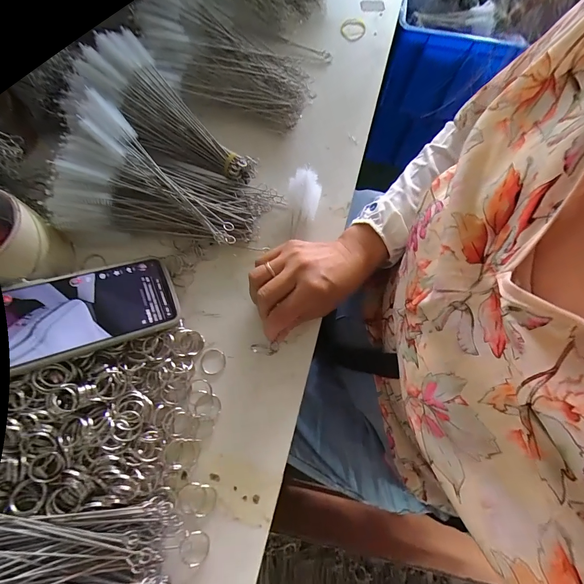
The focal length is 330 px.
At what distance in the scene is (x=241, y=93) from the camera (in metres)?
0.407

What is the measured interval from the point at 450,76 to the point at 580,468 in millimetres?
1039

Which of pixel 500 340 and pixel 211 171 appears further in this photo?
pixel 211 171

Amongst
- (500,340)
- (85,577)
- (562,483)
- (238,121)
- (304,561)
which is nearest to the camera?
(562,483)

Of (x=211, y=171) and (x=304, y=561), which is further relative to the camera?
(x=304, y=561)

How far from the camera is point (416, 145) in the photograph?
1.063 m

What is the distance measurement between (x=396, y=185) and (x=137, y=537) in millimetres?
399

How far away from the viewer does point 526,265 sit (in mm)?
176

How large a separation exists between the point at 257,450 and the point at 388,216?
255mm

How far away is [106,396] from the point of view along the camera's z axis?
0.290 m

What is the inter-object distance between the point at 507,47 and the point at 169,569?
123.2 centimetres

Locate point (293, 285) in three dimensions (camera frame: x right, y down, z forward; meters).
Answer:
(0.001, -0.006, 0.292)

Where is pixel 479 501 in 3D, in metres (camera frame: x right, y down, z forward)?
(0.104, 0.116, 0.184)

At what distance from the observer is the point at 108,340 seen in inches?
11.70

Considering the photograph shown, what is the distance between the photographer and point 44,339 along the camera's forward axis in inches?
11.09

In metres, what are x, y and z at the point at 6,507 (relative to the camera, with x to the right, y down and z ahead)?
(-0.222, 0.168, 0.258)

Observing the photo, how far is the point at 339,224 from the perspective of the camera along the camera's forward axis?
1.262 ft

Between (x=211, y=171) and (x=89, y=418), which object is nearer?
(x=89, y=418)

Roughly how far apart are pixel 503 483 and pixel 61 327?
0.342 meters

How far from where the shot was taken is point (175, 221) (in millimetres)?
349

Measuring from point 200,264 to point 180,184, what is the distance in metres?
0.087

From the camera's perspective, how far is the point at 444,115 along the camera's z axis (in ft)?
3.286

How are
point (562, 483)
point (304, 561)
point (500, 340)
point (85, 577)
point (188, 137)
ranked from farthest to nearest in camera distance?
point (304, 561) > point (188, 137) > point (85, 577) > point (500, 340) > point (562, 483)
